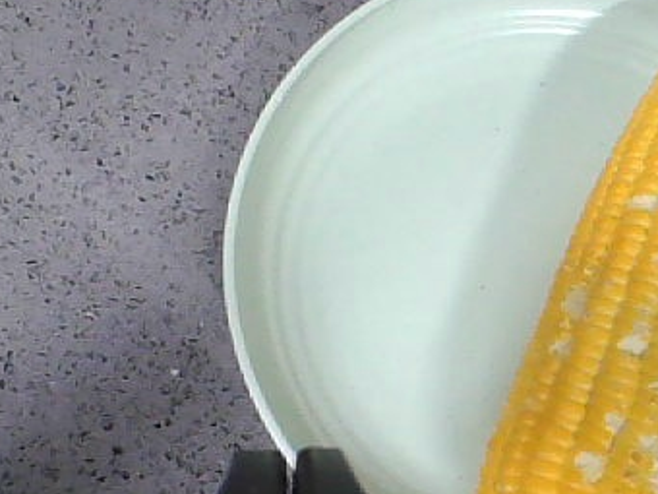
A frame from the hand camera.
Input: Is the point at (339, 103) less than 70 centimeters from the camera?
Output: Yes
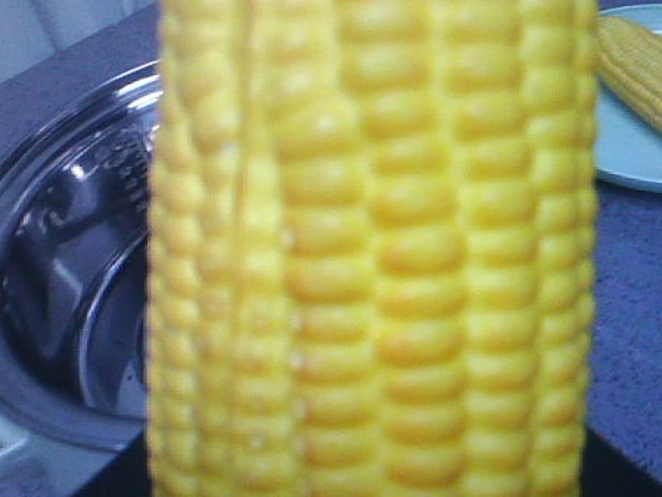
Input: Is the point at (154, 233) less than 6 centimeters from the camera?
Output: No
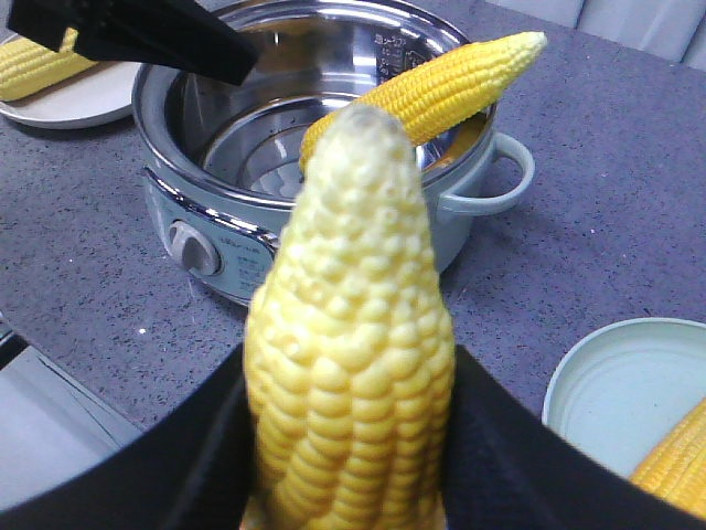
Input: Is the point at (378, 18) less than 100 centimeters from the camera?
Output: Yes
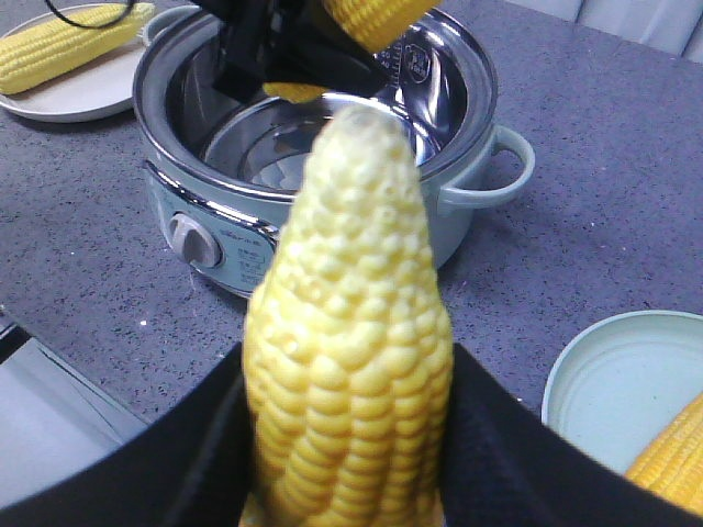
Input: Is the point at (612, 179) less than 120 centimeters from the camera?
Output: Yes
